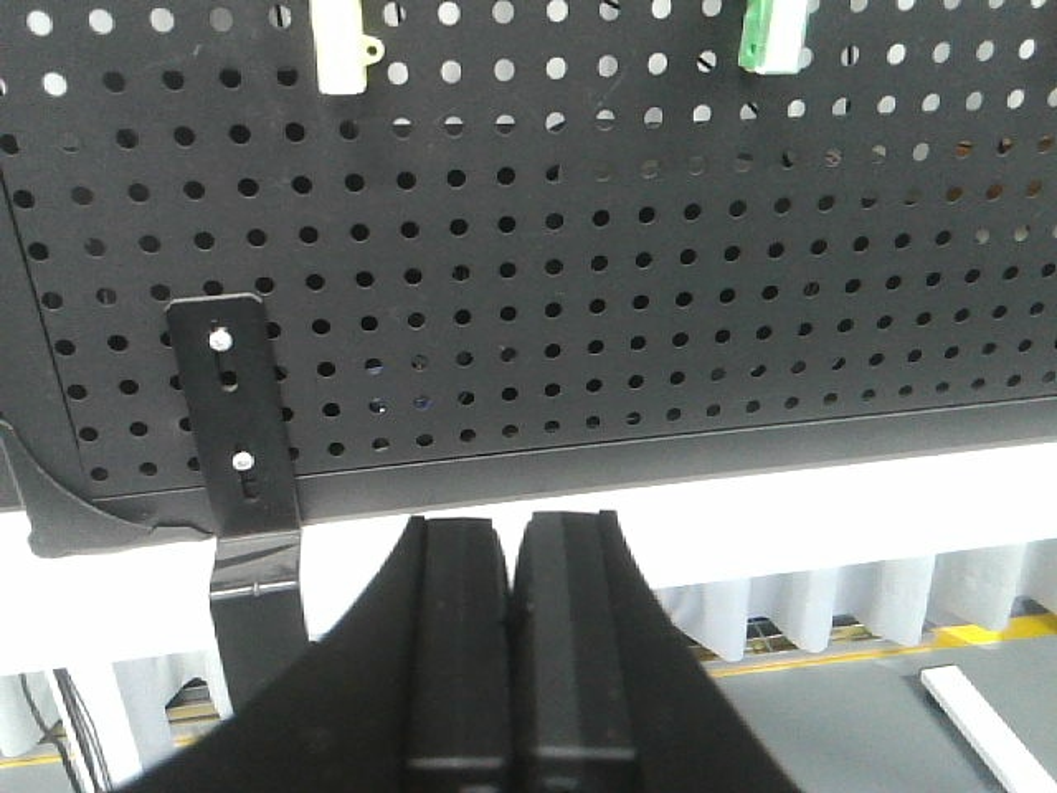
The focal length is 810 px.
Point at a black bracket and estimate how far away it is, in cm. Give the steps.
Position in the image: (236, 413)
Edges: (210, 503), (295, 490)
Apparent size = √((295 - 210)² + (503 - 490)²) = 86 px
True size ≈ 3.0 cm
Distance from the camera = focal length · true size / apparent size = 810 · 3.0 / 86 = 28.3 cm
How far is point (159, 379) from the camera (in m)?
0.273
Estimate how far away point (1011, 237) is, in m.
0.305
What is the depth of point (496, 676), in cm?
8.0
